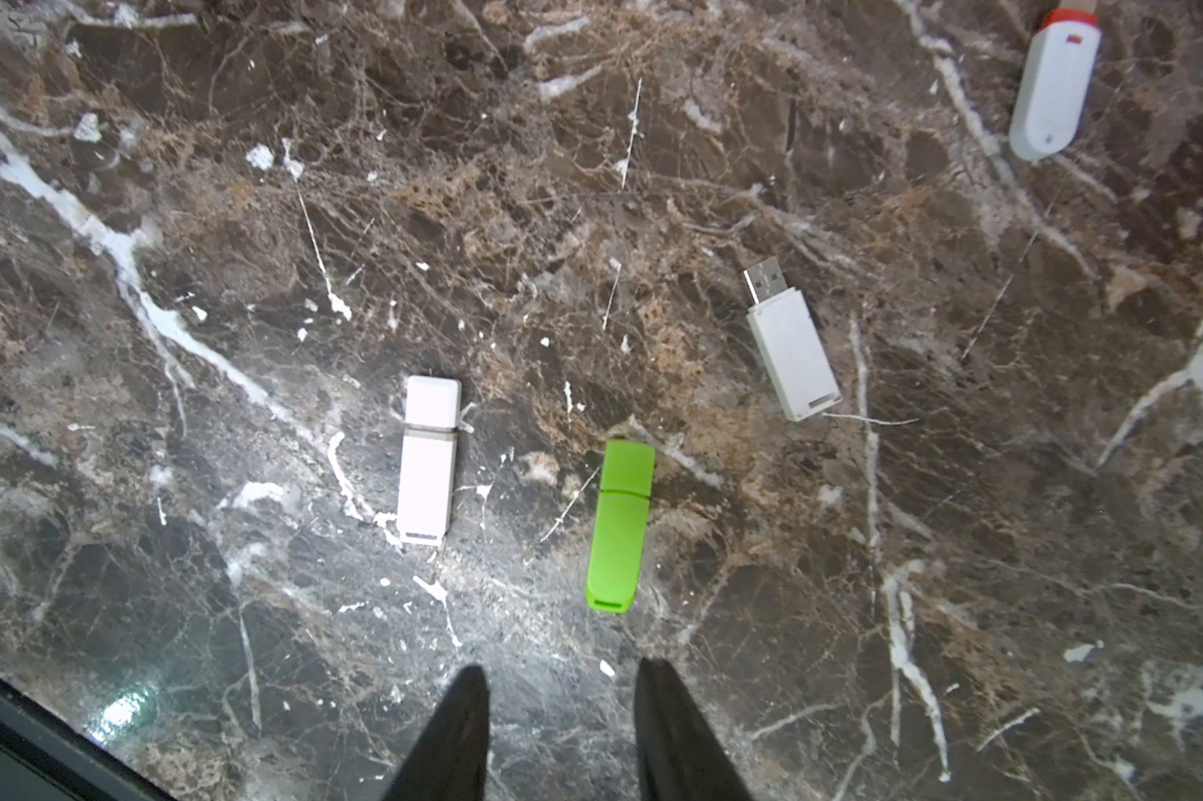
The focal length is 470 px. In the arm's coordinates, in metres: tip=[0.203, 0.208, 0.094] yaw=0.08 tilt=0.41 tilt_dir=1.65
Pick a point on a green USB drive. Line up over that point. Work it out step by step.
Green USB drive: at (630, 458)
Going straight down, the gripper lands at: (567, 549)
Offset right in the picture ≈ 0.023 m
Offset up in the picture ≈ 0.033 m
Picture right, in the arm's axes = (cos(yaw), sin(yaw)) = (cos(0.08), sin(0.08)) = (0.997, 0.080)
Picture up, in the arm's axes = (-sin(yaw), cos(yaw)) = (-0.080, 0.997)
Move = offset right × picture right + offset up × picture up = 0.023 × (0.997, 0.080) + 0.033 × (-0.080, 0.997) = (0.020, 0.035) m
Target = tip + move = (0.203, 0.208) + (0.020, 0.035) = (0.223, 0.243) m
Distance to move = √(0.020² + 0.035²) = 0.040 m
Lined up to begin with (within 0.02 m)? 0.040 ≥ 0.02, so no
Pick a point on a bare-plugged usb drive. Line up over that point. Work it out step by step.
Bare-plugged usb drive: at (780, 317)
Going straight down, the gripper lands at: (567, 549)
Offset right in the picture ≈ 0.074 m
Offset up in the picture ≈ 0.080 m
Picture right, in the arm's axes = (cos(yaw), sin(yaw)) = (cos(0.08), sin(0.08)) = (0.997, 0.080)
Picture up, in the arm's axes = (-sin(yaw), cos(yaw)) = (-0.080, 0.997)
Move = offset right × picture right + offset up × picture up = 0.074 × (0.997, 0.080) + 0.080 × (-0.080, 0.997) = (0.067, 0.086) m
Target = tip + move = (0.203, 0.208) + (0.067, 0.086) = (0.270, 0.294) m
Distance to move = √(0.067² + 0.086²) = 0.109 m
Lined up to begin with (within 0.02 m)? 0.109 ≥ 0.02, so no
